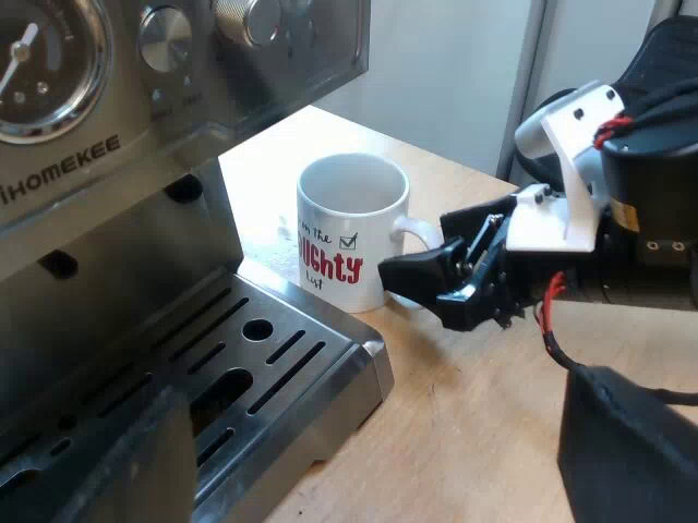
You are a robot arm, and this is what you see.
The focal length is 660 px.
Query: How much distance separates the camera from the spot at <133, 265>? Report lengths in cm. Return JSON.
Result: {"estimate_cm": 37.6}
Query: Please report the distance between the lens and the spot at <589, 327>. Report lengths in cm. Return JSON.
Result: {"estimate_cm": 50.3}
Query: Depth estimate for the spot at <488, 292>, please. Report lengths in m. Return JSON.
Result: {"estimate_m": 0.382}
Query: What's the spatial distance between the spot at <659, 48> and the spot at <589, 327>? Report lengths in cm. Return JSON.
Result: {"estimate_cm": 89.1}
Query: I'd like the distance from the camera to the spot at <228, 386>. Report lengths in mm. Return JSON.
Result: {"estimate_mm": 380}
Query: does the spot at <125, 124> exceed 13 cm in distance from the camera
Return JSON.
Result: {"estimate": true}
